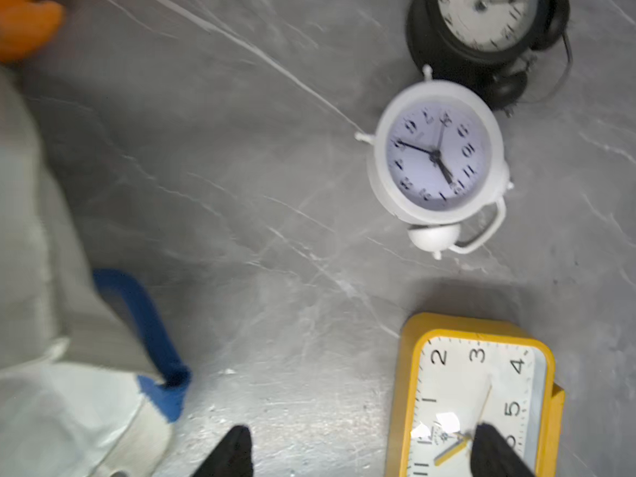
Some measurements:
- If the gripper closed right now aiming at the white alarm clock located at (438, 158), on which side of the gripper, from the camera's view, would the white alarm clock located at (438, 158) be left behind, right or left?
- right
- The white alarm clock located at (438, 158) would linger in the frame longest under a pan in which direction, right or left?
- right
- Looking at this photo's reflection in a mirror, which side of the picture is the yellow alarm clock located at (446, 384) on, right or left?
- left
